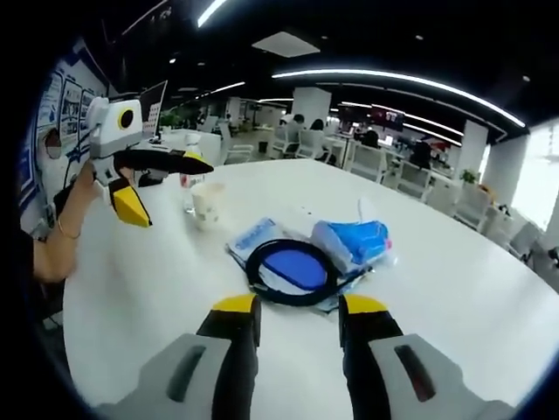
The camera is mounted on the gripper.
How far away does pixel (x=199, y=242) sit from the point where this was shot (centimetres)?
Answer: 30.5 centimetres
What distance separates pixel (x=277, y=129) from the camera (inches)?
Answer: 144.1 inches
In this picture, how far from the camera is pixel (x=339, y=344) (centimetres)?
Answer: 17.9 centimetres
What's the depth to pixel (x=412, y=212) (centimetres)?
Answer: 61.0 centimetres
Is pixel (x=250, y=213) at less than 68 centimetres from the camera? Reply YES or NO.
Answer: YES
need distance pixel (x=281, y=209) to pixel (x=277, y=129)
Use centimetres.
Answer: 367.5 centimetres
